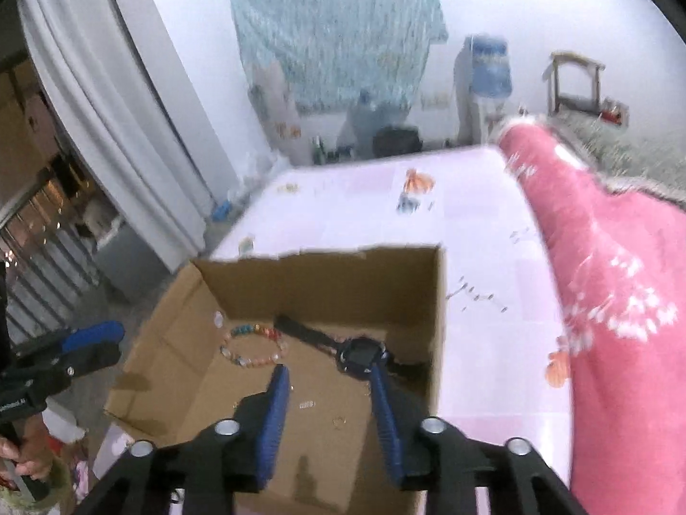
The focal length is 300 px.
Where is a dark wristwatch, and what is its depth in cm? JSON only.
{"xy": [358, 354], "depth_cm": 29.9}
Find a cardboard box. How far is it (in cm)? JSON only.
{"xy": [331, 487], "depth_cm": 22.9}
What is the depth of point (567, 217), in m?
0.296
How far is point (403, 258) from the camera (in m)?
0.249
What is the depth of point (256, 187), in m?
1.565
